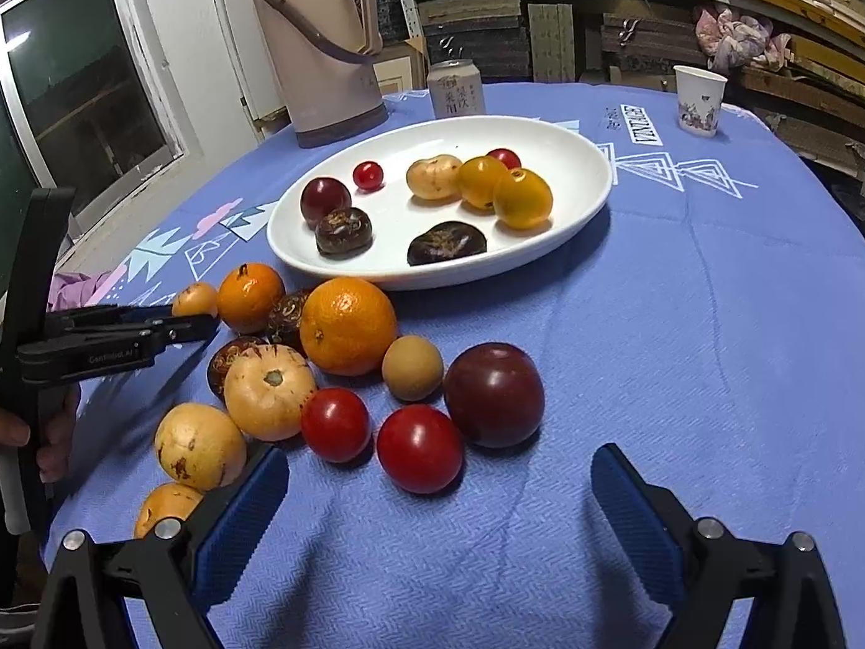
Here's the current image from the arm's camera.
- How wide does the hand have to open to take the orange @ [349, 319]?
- A grasp on the orange @ [349, 319] requires a jaw opening of about 0.045 m.
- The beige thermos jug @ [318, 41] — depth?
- The beige thermos jug @ [318, 41] has a depth from the camera of 0.378 m.
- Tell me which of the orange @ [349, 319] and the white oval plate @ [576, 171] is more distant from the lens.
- Checking the orange @ [349, 319] against the white oval plate @ [576, 171], the farther from the camera turns out to be the white oval plate.
